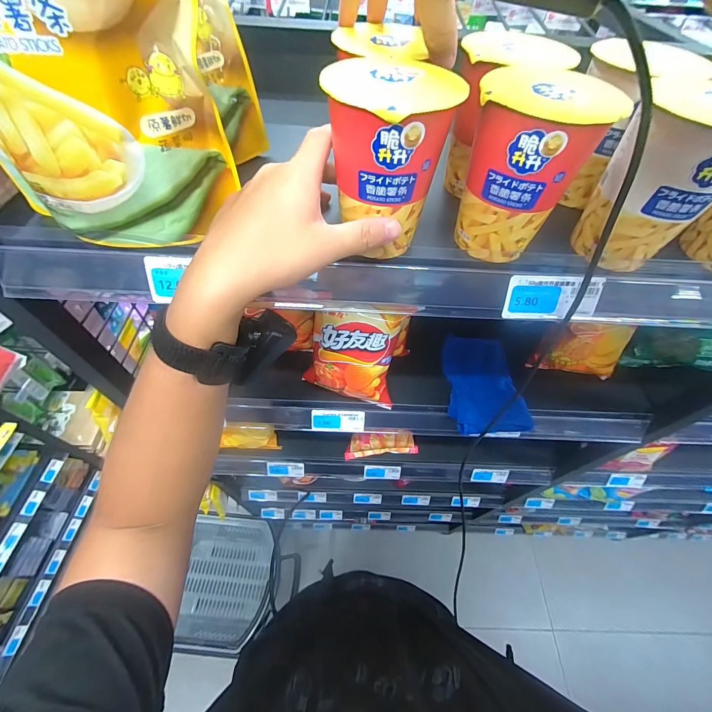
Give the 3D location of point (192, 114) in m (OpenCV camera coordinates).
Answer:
(-0.110, -0.163, 0.223)

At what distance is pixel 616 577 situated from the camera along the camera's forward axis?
4.679 ft

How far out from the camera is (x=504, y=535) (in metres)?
1.403

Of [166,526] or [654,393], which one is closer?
[166,526]

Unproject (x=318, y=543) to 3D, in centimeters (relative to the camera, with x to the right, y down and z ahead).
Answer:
(-16.2, 81.5, 144.0)

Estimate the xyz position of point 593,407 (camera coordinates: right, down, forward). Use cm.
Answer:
(40.3, 8.8, 56.4)

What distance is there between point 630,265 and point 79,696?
48.3 centimetres

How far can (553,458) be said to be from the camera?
76.0 cm

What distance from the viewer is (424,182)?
22.8cm

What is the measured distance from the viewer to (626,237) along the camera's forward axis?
25.4 centimetres

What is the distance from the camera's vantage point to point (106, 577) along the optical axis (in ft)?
0.791

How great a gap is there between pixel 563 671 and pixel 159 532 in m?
1.685

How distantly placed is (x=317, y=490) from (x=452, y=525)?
0.708 metres

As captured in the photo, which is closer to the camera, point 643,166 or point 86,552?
point 643,166

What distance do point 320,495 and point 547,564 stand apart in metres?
1.187

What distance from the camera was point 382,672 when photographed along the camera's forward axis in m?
0.282

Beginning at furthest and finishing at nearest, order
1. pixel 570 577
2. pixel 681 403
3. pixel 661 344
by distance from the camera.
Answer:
pixel 570 577
pixel 661 344
pixel 681 403

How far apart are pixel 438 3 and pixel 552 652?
186.2 cm

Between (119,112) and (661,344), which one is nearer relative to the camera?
(119,112)

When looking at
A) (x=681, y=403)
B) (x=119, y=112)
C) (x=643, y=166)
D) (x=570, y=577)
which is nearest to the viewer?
(x=119, y=112)

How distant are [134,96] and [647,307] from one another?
1.546 ft

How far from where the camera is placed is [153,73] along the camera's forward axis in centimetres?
20.0

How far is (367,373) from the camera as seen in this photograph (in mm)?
428
